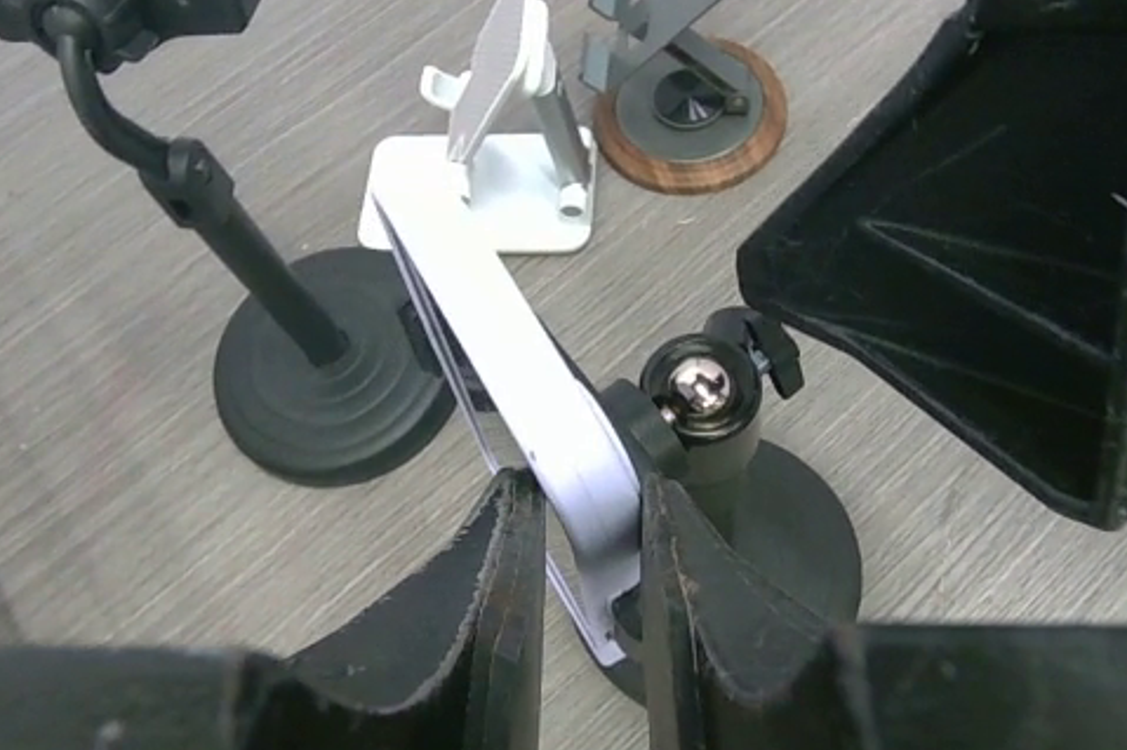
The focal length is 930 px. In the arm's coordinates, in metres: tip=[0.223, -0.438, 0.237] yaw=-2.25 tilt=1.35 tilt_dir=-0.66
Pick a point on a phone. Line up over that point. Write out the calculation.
Phone: pixel (565, 440)
Spot straight below the gripper: (593, 498)
Gap right in the image ≈ -0.002 m
Gap up in the image ≈ 0.002 m
Image right, in the arm's axes = (cos(yaw), sin(yaw)) = (cos(-2.25), sin(-2.25)) = (-0.628, -0.778)
Image up, in the arm's axes = (-sin(yaw), cos(yaw)) = (0.778, -0.628)
Move = gap right * image right + gap up * image up = -0.002 * (-0.628, -0.778) + 0.002 * (0.778, -0.628) = (0.003, 0.000) m
Goal = tip + move = (0.223, -0.438) + (0.003, 0.000) = (0.226, -0.438) m
Distance to move = sqrt(0.003^2 + 0.000^2) = 0.003 m
Lined up before moving (within 0.02 m)? 0.003 < 0.02, so yes
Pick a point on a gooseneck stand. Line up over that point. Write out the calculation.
Gooseneck stand: pixel (318, 382)
Spot straight below the gripper: (593, 498)
Gap right in the image ≈ -0.137 m
Gap up in the image ≈ 0.127 m
Image right, in the arm's axes = (cos(yaw), sin(yaw)) = (cos(-2.25), sin(-2.25)) = (-0.628, -0.778)
Image up, in the arm's axes = (-sin(yaw), cos(yaw)) = (0.778, -0.628)
Move = gap right * image right + gap up * image up = -0.137 * (-0.628, -0.778) + 0.127 * (0.778, -0.628) = (0.185, 0.027) m
Goal = tip + move = (0.223, -0.438) + (0.185, 0.027) = (0.408, -0.411) m
Distance to move = sqrt(0.185^2 + 0.027^2) = 0.187 m
Lined up before moving (within 0.02 m)? 0.187 >= 0.02, so no
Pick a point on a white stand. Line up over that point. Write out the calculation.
White stand: pixel (495, 170)
Spot straight below the gripper: (593, 498)
Gap right in the image ≈ -0.069 m
Gap up in the image ≈ 0.238 m
Image right, in the arm's axes = (cos(yaw), sin(yaw)) = (cos(-2.25), sin(-2.25)) = (-0.628, -0.778)
Image up, in the arm's axes = (-sin(yaw), cos(yaw)) = (0.778, -0.628)
Move = gap right * image right + gap up * image up = -0.069 * (-0.628, -0.778) + 0.238 * (0.778, -0.628) = (0.228, -0.096) m
Goal = tip + move = (0.223, -0.438) + (0.228, -0.096) = (0.451, -0.534) m
Distance to move = sqrt(0.228^2 + (-0.096)^2) = 0.247 m
Lined up before moving (within 0.02 m)? 0.247 >= 0.02, so no
